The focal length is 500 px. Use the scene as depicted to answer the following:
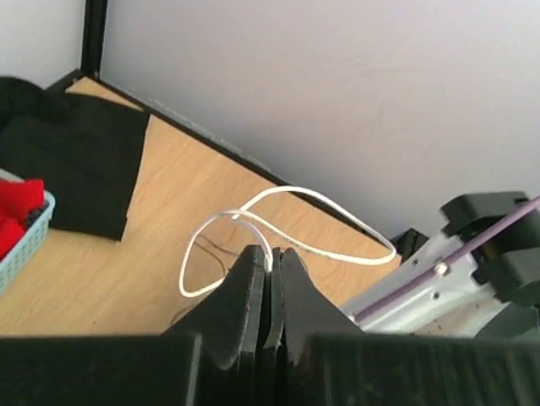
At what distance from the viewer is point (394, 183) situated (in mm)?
937

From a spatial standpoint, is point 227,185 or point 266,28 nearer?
point 266,28

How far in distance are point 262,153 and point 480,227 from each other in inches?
25.48

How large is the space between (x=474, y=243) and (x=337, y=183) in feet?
1.970

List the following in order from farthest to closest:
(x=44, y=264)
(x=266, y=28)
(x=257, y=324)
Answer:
(x=266, y=28)
(x=44, y=264)
(x=257, y=324)

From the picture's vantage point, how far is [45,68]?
3.006 ft

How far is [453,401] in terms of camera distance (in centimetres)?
3.2

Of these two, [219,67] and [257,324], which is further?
[219,67]

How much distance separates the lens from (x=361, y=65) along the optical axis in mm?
818

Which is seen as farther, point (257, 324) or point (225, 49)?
point (225, 49)

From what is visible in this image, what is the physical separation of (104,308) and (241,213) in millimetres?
285

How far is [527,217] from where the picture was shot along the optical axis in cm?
41.8

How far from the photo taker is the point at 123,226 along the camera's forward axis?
2.439ft

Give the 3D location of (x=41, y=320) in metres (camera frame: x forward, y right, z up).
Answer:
(0.650, -0.299, -0.154)

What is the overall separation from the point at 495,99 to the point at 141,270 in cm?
59.8

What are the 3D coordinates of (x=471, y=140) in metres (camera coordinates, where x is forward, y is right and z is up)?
(0.824, 0.331, 0.103)

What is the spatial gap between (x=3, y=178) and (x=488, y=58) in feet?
2.322

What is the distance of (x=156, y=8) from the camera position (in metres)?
0.900

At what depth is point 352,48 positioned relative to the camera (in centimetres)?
80.6

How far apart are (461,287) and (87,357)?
40.5cm

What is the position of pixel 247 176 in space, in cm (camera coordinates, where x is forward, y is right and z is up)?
(94.0, -4.2, 5.0)

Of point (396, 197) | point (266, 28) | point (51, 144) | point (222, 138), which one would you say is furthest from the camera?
point (222, 138)

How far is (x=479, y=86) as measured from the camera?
76.5 cm
